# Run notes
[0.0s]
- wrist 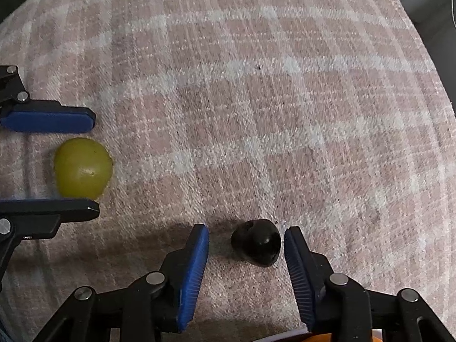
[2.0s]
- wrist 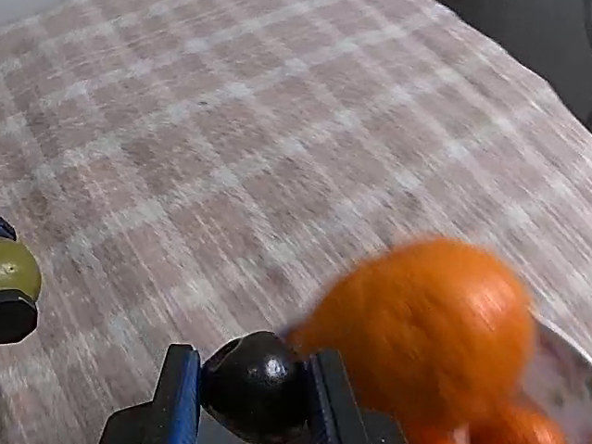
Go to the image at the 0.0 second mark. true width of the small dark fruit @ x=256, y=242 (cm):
2.5
